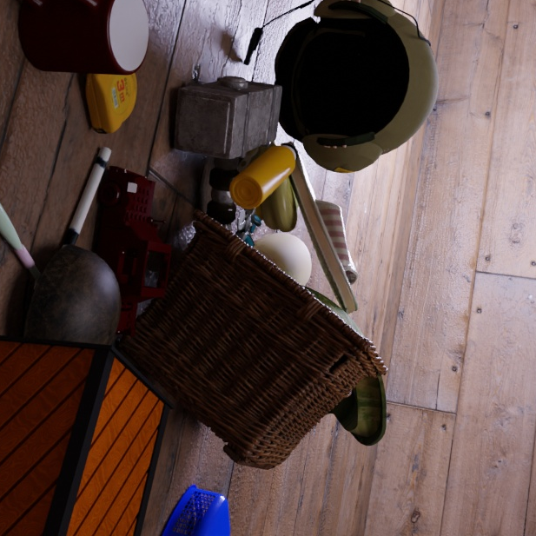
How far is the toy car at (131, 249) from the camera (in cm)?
80.9
